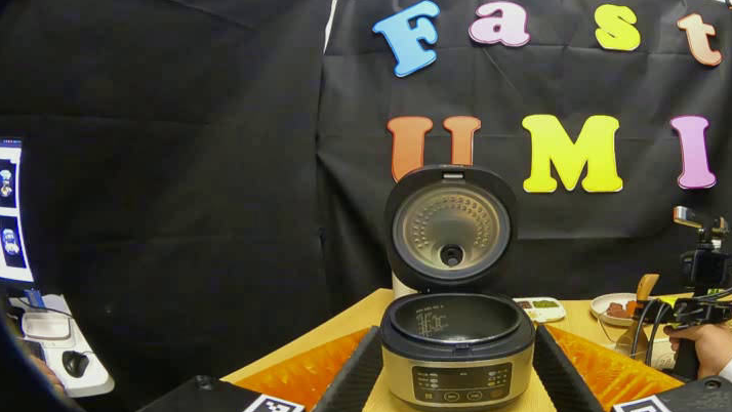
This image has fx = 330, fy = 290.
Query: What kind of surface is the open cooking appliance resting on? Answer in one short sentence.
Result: It is resting on a light wood-coloured table.
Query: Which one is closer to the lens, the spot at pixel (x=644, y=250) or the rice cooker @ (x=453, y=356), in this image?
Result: the rice cooker @ (x=453, y=356)
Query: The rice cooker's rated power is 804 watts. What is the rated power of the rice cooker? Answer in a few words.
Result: 804 watts
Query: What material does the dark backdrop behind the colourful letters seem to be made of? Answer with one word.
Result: Fabric
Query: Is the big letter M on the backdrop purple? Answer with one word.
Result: No
